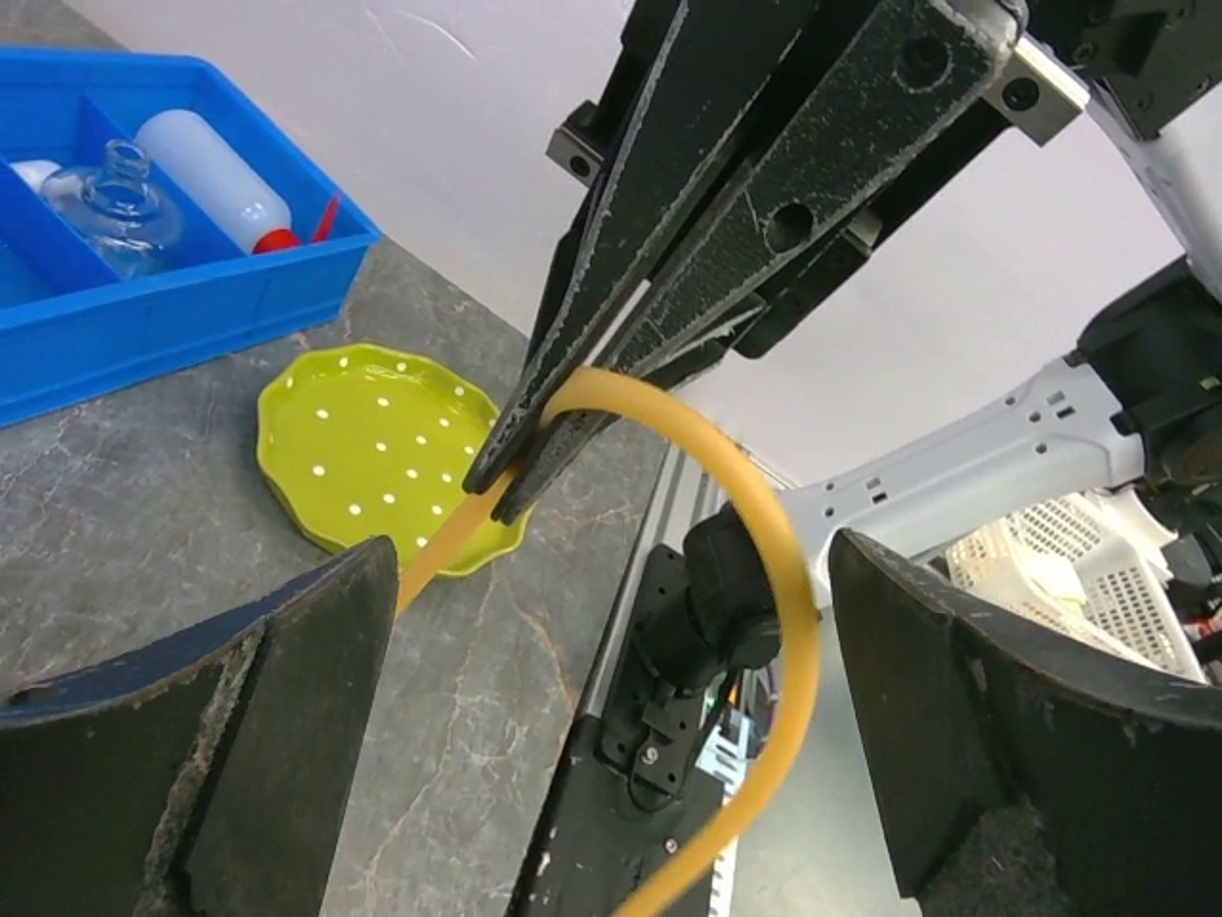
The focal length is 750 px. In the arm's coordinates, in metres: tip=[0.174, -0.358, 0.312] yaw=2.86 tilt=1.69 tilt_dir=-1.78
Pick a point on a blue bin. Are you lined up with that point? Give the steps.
Blue bin: pixel (86, 333)
Spot straight below the gripper: (613, 554)
Error right in the image ≈ -0.186 m
Error up in the image ≈ 0.233 m
Image right, in the arm's axes = (cos(yaw), sin(yaw)) = (cos(2.86), sin(2.86)) = (-0.961, 0.278)
Image up, in the arm's axes = (-sin(yaw), cos(yaw)) = (-0.278, -0.961)
Move = error right × image right + error up × image up = -0.186 × (-0.961, 0.278) + 0.233 × (-0.278, -0.961) = (0.114, -0.276) m
Target = tip + move = (0.174, -0.358) + (0.114, -0.276) = (0.288, -0.634) m
Distance to move = √(0.114² + (-0.276)²) = 0.299 m
Lined up (within 0.02 m)? 0.299 ≥ 0.02, so no
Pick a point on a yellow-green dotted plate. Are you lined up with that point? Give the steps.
Yellow-green dotted plate: pixel (371, 430)
Spot straight below the gripper: (613, 554)
Error right in the image ≈ -0.032 m
Error up in the image ≈ 0.302 m
Image right, in the arm's axes = (cos(yaw), sin(yaw)) = (cos(2.86), sin(2.86)) = (-0.961, 0.278)
Image up, in the arm's axes = (-sin(yaw), cos(yaw)) = (-0.278, -0.961)
Move = error right × image right + error up × image up = -0.032 × (-0.961, 0.278) + 0.302 × (-0.278, -0.961) = (-0.053, -0.299) m
Target = tip + move = (0.174, -0.358) + (-0.053, -0.299) = (0.121, -0.657) m
Distance to move = √((-0.053)² + (-0.299)²) = 0.304 m
Lined up (within 0.02 m)? 0.304 ≥ 0.02, so no
